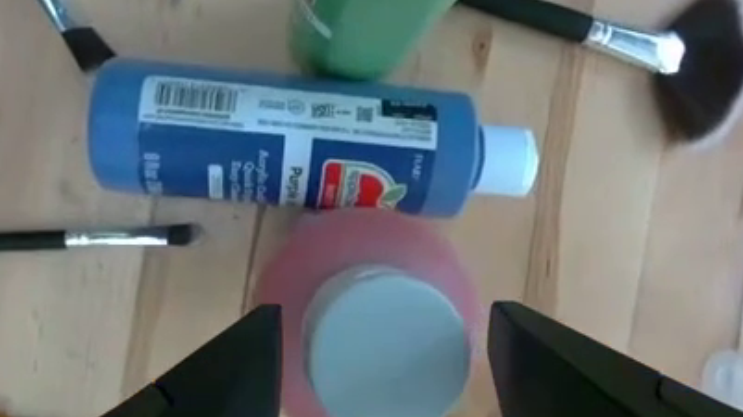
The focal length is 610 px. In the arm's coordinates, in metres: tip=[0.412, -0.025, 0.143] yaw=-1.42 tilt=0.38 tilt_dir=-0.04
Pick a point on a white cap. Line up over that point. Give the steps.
White cap: pixel (386, 349)
Spot straight below the gripper: (397, 337)
Error right in the image ≈ -0.003 m
Error up in the image ≈ -0.001 m
Image right, in the arm's axes = (cos(yaw), sin(yaw)) = (cos(-1.42), sin(-1.42)) = (0.150, -0.989)
Image up, in the arm's axes = (-sin(yaw), cos(yaw)) = (0.989, 0.150)
Move = error right × image right + error up × image up = -0.003 × (0.150, -0.989) + (-0.001) × (0.989, 0.150) = (-0.001, 0.003) m
Target = tip + move = (0.412, -0.025) + (-0.001, 0.003) = (0.411, -0.022) m
Distance to move = √((-0.001)² + 0.003²) = 0.003 m
Lined up before moving (within 0.02 m)? 0.003 < 0.02, so yes
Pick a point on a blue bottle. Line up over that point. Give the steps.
Blue bottle: pixel (299, 141)
Spot straight below the gripper: (397, 337)
Error right in the image ≈ -0.017 m
Error up in the image ≈ 0.051 m
Image right, in the arm's axes = (cos(yaw), sin(yaw)) = (cos(-1.42), sin(-1.42)) = (0.150, -0.989)
Image up, in the arm's axes = (-sin(yaw), cos(yaw)) = (0.989, 0.150)
Move = error right × image right + error up × image up = -0.017 × (0.150, -0.989) + 0.051 × (0.989, 0.150) = (0.048, 0.024) m
Target = tip + move = (0.412, -0.025) + (0.048, 0.024) = (0.460, -0.001) m
Distance to move = √(0.048² + 0.024²) = 0.054 m
Lined up before moving (within 0.02 m)? 0.054 ≥ 0.02, so no
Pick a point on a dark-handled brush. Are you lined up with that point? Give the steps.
Dark-handled brush: pixel (21, 241)
Spot straight below the gripper: (397, 337)
Error right in the image ≈ -0.128 m
Error up in the image ≈ 0.017 m
Image right, in the arm's axes = (cos(yaw), sin(yaw)) = (cos(-1.42), sin(-1.42)) = (0.150, -0.989)
Image up, in the arm's axes = (-sin(yaw), cos(yaw)) = (0.989, 0.150)
Move = error right × image right + error up × image up = -0.128 × (0.150, -0.989) + 0.017 × (0.989, 0.150) = (-0.002, 0.129) m
Target = tip + move = (0.412, -0.025) + (-0.002, 0.129) = (0.410, 0.104) m
Distance to move = √((-0.002)² + 0.129²) = 0.129 m
Lined up (within 0.02 m)? 0.129 ≥ 0.02, so no
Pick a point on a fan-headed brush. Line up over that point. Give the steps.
Fan-headed brush: pixel (623, 37)
Spot straight below the gripper: (397, 337)
Error right in the image ≈ 0.124 m
Error up in the image ≈ 0.107 m
Image right, in the arm's axes = (cos(yaw), sin(yaw)) = (cos(-1.42), sin(-1.42)) = (0.150, -0.989)
Image up, in the arm's axes = (-sin(yaw), cos(yaw)) = (0.989, 0.150)
Move = error right × image right + error up × image up = 0.124 × (0.150, -0.989) + 0.107 × (0.989, 0.150) = (0.124, -0.107) m
Target = tip + move = (0.412, -0.025) + (0.124, -0.107) = (0.536, -0.132) m
Distance to move = √(0.124² + (-0.107)²) = 0.164 m
Lined up before moving (within 0.02 m)? 0.164 ≥ 0.02, so no
